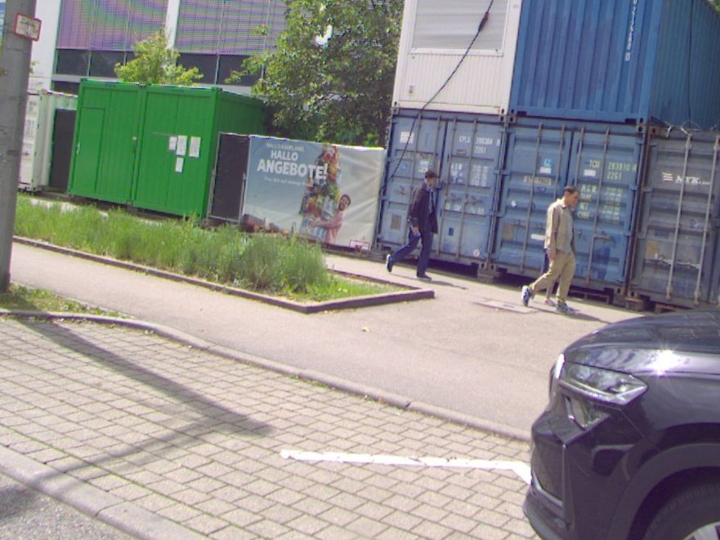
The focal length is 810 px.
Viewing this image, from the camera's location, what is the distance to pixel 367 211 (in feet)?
50.1

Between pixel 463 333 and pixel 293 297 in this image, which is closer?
pixel 463 333

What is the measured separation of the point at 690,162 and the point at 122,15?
28.6 m

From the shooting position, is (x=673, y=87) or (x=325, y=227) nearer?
(x=673, y=87)

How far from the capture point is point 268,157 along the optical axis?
16.8 m

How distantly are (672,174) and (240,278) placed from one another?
21.8 ft

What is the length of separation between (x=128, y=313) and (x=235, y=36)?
2438cm

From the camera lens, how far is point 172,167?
18589mm

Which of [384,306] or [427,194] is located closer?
[384,306]

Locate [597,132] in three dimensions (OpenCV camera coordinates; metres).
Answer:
(3.82, -2.12, 12.57)

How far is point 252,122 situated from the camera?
1870 cm

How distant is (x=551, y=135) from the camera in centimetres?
1307

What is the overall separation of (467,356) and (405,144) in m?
7.90

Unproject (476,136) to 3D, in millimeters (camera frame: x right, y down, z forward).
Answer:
(2041, -2246, 13916)

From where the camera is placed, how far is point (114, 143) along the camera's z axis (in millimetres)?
19803

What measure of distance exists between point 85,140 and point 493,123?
1129 cm

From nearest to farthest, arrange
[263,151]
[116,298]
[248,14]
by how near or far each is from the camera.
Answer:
[116,298], [263,151], [248,14]

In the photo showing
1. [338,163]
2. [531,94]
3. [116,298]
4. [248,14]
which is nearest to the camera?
[116,298]

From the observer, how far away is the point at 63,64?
3671 centimetres

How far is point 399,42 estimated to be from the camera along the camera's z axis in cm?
1636

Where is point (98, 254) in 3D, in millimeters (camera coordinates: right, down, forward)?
(-3507, -219, 11273)

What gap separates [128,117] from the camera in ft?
63.9

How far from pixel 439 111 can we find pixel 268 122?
19.3 ft
